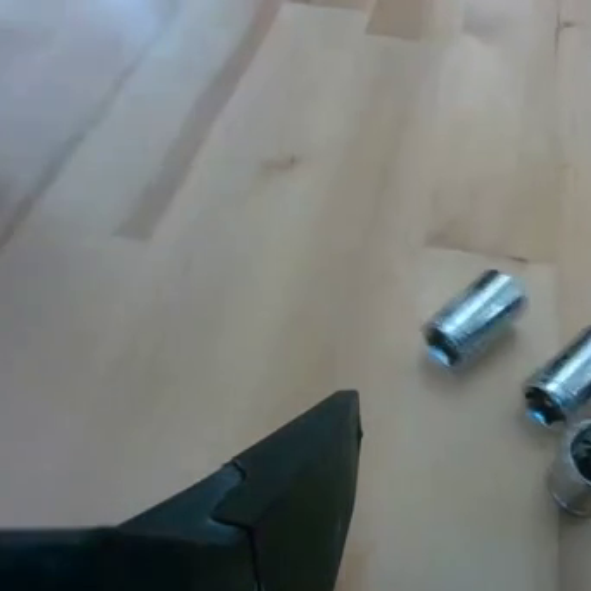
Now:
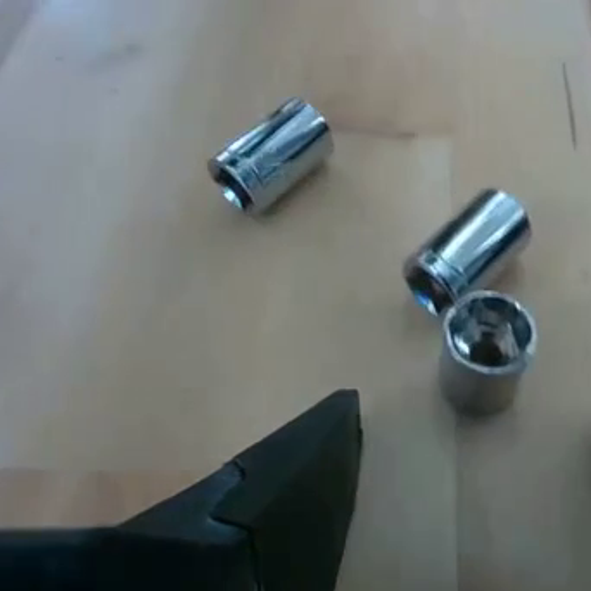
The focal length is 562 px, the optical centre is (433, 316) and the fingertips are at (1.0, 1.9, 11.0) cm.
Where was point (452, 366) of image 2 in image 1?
[562, 475]
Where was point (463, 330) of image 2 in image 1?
[576, 449]
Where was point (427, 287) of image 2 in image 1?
[540, 402]
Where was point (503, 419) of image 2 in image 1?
out of view
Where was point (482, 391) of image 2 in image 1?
[583, 498]
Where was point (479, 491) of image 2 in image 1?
[575, 583]
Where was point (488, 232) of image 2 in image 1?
out of view
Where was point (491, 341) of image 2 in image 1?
out of view
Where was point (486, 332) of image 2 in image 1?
[590, 449]
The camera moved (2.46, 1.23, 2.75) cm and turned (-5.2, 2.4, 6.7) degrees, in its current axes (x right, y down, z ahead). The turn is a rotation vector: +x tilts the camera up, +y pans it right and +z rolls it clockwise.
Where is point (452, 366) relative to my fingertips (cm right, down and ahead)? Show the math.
Match in image 1: (562, 475)
Lens distortion: small
Corrected for the turn = (562, 475) rotated by (5.2, -2.4, -6.7) degrees = (549, 406)
Parallax in x = 549 - 452 = 97 px
Pixels from centre = 549 - 433 = 116 px
Depth = (focal length * move right - pixels from centre * move ahead) / parallax = (562 * 2.46 - 116 * 2.75) / 97 = (1382.52 - 319) / 97 = 1063.52 / 97 = 11.0 cm
Right of the camera = (x - centre x) * depth / focal length = (452 - 433) * 11.0 / 562 = 0.4 cm
Down from the camera = (y - centre y) * depth / focal length = (366 - 316) * 11.0 / 562 = 1.0 cm
From the fingertips = (right, down, depth) - fingertips = (0.4, 1.0, 11.0) - (1.0, 1.9, 11.0) = (-0.6, -0.9, 0.0) cm
Would closing now pinch that exact spot? yes
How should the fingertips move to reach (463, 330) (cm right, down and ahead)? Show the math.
Match in image 1: (576, 449)
Lens distortion: small
Corrected for the turn = (576, 449) rotated by (5.2, -2.4, -6.7) degrees = (560, 380)
Parallax in x = 560 - 463 = 97 px
Pixels from centre = 560 - 433 = 127 px
Depth = (focal length * move right - pixels from centre * move ahead) / parallax = (562 * 2.46 - 127 * 2.75) / 97 = (1382.52 - 349.25) / 97 = 1033.27 / 97 = 10.7 cm
Right of the camera = (x - centre x) * depth / focal length = (463 - 433) * 10.7 / 562 = 0.6 cm
Down from the camera = (y - centre y) * depth / focal length = (330 - 316) * 10.7 / 562 = 0.3 cm
From the fingertips = (right, down, depth) - fingertips = (0.6, 0.3, 10.7) - (1.0, 1.9, 11.0) = (-0.4, -1.6, -0.3) cm
Would closing now pinch that exact spot? maybe
